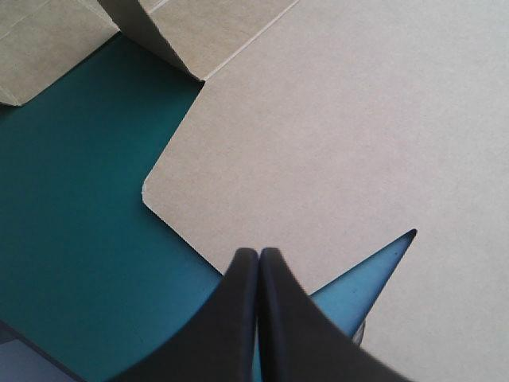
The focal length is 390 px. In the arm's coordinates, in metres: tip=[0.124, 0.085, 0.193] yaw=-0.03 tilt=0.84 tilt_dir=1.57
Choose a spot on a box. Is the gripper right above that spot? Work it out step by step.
Box: at (359, 120)
Going straight down, the gripper lands at: (258, 322)
Gap right in the image ≈ 0.070 m
Gap up in the image ≈ 0.137 m
Image right, in the arm's axes = (cos(yaw), sin(yaw)) = (cos(-0.03), sin(-0.03)) = (1.000, -0.030)
Image up, in the arm's axes = (-sin(yaw), cos(yaw)) = (0.030, 1.000)
Move = gap right × image right + gap up × image up = 0.070 × (1.000, -0.030) + 0.137 × (0.030, 1.000) = (0.074, 0.135) m
New position = tip + move = (0.124, 0.085) + (0.074, 0.135) = (0.198, 0.220) m
Length of the move = √(0.074² + 0.135²) = 0.154 m
Lined up (within 0.02 m)? 0.154 ≥ 0.02, so no
